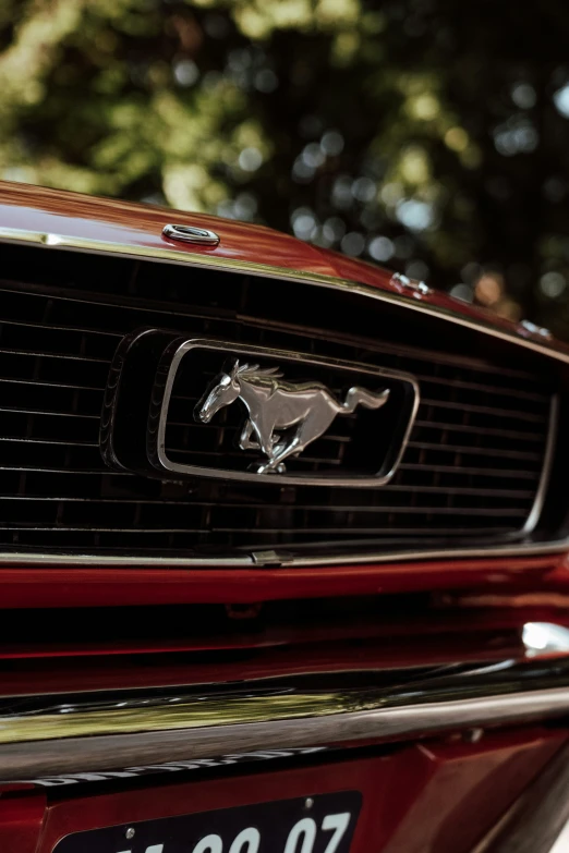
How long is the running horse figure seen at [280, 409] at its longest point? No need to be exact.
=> It's about 20 cm long.
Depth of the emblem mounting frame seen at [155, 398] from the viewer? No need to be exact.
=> That's 132 cm.
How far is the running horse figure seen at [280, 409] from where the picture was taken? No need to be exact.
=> Depth: 139 cm.
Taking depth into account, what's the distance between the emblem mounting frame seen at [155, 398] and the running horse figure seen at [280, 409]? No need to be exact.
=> Roughly 15 cm in a straight line.
